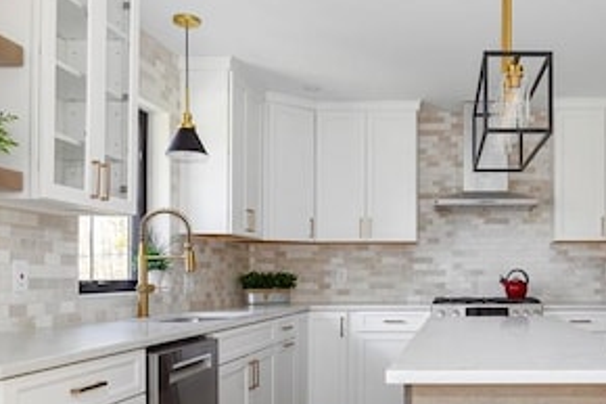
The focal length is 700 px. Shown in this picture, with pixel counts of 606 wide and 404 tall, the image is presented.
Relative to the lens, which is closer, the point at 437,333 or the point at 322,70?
the point at 437,333

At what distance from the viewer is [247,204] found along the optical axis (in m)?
4.88

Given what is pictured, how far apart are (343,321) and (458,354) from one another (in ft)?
10.3

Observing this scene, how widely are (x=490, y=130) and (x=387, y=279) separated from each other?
3.44m

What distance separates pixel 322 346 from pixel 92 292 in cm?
199

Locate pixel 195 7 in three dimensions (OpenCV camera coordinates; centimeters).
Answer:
(-52, -97, 378)

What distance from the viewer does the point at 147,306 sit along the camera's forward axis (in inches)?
146

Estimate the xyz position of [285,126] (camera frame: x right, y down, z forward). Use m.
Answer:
(-0.11, -0.55, 5.40)

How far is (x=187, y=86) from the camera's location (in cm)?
445

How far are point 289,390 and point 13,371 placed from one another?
2.94 m

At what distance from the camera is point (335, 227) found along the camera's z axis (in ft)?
17.7

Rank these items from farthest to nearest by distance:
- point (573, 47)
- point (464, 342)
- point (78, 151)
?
point (573, 47), point (78, 151), point (464, 342)

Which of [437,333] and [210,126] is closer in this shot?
[437,333]

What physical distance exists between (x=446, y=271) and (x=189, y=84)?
7.88 ft

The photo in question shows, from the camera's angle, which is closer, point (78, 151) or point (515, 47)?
point (78, 151)

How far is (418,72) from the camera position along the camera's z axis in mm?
4657

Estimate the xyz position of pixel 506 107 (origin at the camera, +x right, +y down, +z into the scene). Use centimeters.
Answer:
(69, -32, 234)

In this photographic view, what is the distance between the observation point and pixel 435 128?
18.6ft

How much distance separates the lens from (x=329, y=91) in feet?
17.1

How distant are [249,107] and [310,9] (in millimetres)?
1383

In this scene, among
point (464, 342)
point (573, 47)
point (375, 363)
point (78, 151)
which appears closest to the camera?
point (464, 342)

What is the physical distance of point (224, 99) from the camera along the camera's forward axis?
4619mm

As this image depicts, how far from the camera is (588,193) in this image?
5.13 m
